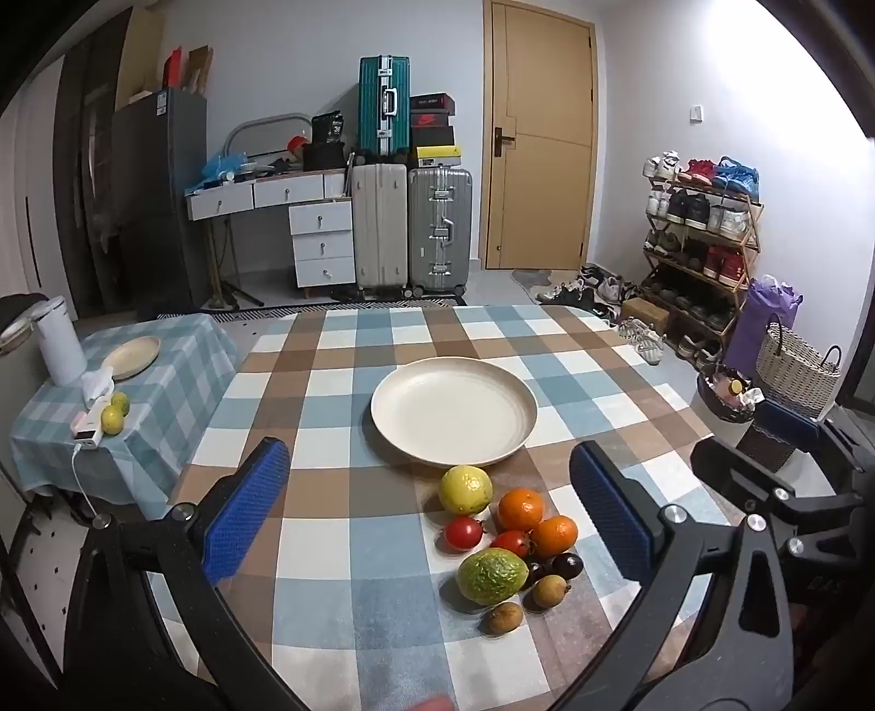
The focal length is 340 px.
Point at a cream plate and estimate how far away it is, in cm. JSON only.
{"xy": [444, 411], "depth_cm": 41.2}
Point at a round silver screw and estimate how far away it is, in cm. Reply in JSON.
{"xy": [676, 514], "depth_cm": 6.1}
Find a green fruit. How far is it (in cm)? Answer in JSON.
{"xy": [490, 576], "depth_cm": 18.9}
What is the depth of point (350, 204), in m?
1.659
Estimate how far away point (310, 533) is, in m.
0.257
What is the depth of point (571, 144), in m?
2.080
